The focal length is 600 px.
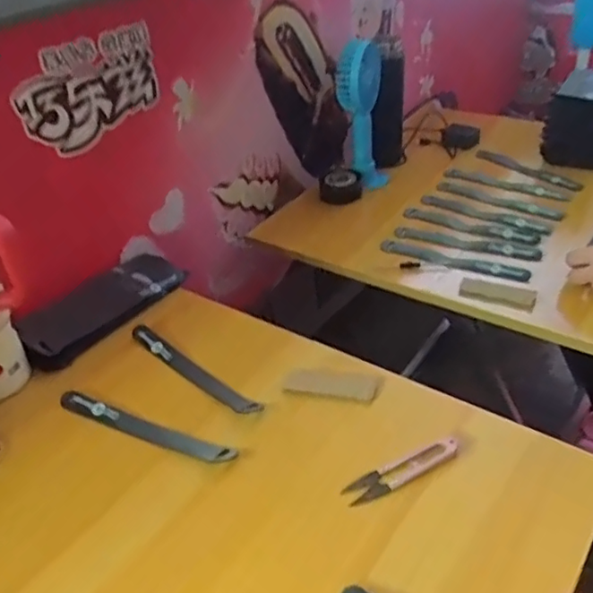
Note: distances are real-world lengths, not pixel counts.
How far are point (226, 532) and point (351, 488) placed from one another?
108 millimetres

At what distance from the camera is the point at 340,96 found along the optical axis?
2.985ft

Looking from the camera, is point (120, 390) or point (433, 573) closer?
point (433, 573)

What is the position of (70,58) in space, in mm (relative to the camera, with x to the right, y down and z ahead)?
(-236, -248, 626)

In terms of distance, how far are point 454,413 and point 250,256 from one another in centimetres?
64.4

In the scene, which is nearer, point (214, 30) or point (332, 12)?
point (214, 30)

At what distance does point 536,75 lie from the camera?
5.378ft

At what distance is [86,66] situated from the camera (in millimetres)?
642

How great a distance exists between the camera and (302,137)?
38.97 inches

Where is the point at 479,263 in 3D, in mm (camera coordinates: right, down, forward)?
(241, -43, 790)

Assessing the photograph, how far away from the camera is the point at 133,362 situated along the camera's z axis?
0.631 metres

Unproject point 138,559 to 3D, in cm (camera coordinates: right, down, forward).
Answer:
(-12.8, 21.3, 48.6)

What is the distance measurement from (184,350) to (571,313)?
0.475 metres

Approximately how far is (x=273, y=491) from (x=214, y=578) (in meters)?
0.082

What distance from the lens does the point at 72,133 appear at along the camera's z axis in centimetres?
66.0

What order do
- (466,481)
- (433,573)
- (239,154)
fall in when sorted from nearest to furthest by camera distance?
(433,573) → (466,481) → (239,154)

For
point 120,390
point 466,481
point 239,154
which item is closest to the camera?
point 466,481

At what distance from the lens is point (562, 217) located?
0.864 meters

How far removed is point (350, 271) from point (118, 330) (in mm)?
319

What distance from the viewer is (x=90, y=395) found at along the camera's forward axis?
1.973 ft

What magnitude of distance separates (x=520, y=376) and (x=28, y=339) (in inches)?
41.53

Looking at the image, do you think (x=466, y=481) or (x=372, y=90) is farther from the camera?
(x=372, y=90)

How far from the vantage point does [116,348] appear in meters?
0.648
